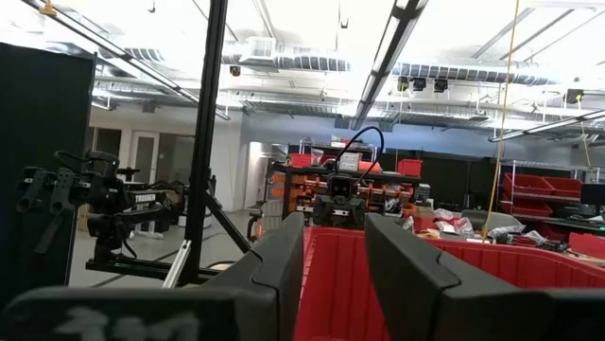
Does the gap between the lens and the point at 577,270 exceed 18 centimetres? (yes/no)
yes

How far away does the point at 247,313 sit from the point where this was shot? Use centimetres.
That's 3.9 centimetres.

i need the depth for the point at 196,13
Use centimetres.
Looks like 367.5 centimetres.

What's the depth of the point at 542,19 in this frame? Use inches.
125.4 inches.

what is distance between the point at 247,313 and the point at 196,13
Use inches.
Straight line: 169.8 inches.

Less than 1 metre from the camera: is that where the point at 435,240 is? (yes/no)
yes

